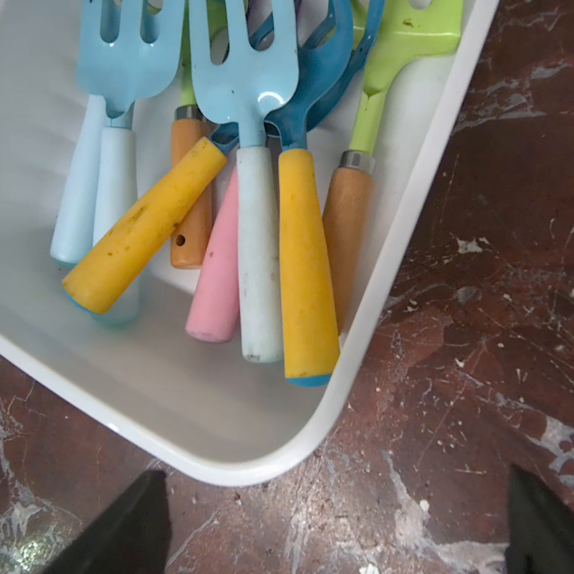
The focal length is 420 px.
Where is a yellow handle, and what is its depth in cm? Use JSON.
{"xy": [117, 258], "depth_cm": 20.6}
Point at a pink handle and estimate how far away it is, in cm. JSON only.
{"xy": [212, 320], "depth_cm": 21.6}
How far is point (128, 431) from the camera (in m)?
0.167
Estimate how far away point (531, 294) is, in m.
0.202
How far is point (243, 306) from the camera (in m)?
0.209
